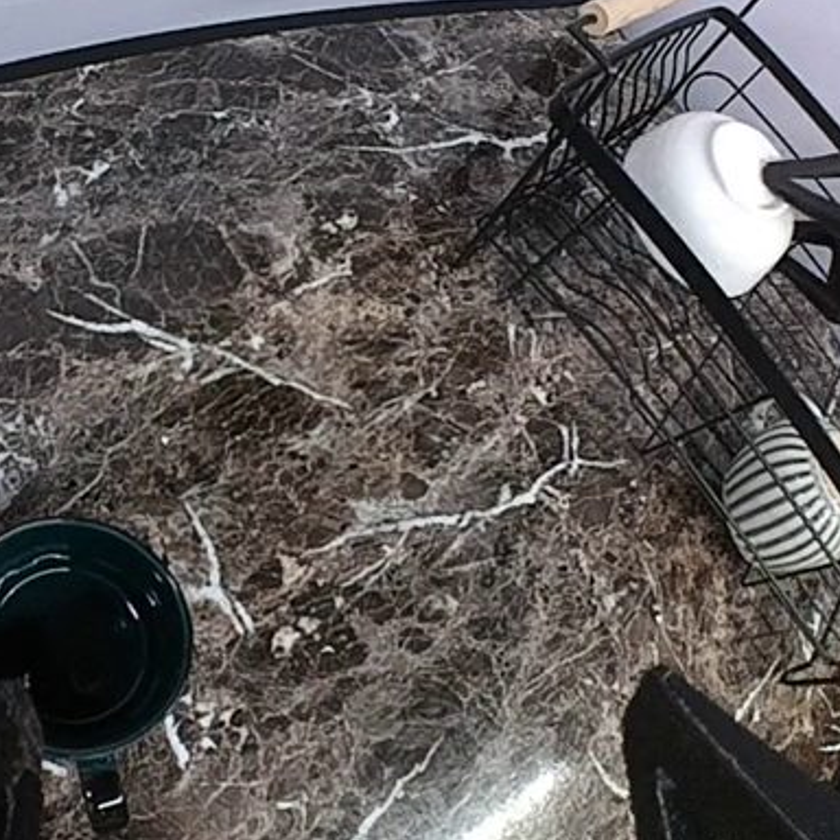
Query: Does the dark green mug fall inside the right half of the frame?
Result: No
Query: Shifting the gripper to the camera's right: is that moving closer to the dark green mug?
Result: No
